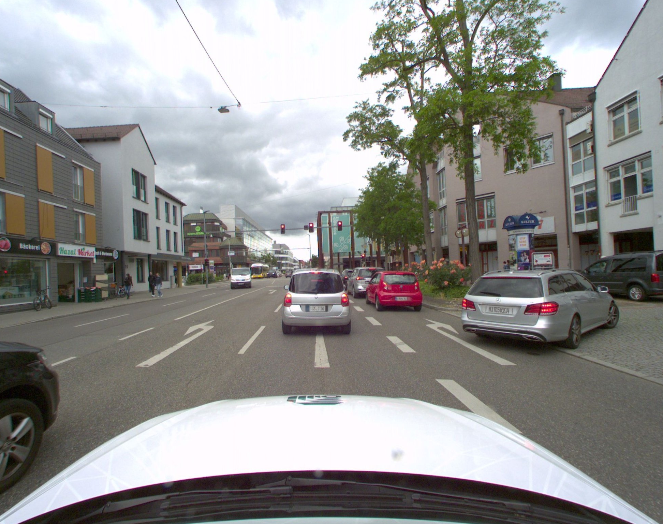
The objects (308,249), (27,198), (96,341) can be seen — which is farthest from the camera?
(308,249)

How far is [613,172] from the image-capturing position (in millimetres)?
21050

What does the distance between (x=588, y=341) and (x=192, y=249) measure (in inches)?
2961

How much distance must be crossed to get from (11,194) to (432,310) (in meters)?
19.1

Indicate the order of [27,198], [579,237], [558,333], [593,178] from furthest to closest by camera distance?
[579,237] > [593,178] > [27,198] > [558,333]

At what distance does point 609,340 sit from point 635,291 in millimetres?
8633

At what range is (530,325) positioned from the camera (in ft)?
19.9

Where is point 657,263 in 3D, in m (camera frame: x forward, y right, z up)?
(12.78, 11.63, -0.07)

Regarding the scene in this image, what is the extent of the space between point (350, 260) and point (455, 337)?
6479 cm

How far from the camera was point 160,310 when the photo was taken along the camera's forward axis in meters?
13.0

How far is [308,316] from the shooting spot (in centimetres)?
748

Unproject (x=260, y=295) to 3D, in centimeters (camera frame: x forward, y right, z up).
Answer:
(1961, -436, -200)

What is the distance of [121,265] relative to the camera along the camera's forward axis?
27.5 m

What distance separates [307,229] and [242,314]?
82.3 ft

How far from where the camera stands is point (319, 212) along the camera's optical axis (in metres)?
65.9

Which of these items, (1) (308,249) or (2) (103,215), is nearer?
(2) (103,215)

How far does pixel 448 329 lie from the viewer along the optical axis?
335 inches

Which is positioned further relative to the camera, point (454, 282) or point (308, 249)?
point (308, 249)

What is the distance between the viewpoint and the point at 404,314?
36.9ft

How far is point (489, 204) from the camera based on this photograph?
29.0m

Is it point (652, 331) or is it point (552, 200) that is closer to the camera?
point (652, 331)

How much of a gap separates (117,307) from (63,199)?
7050 millimetres

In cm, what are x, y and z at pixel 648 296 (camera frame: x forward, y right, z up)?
(1302, 1158, -127)
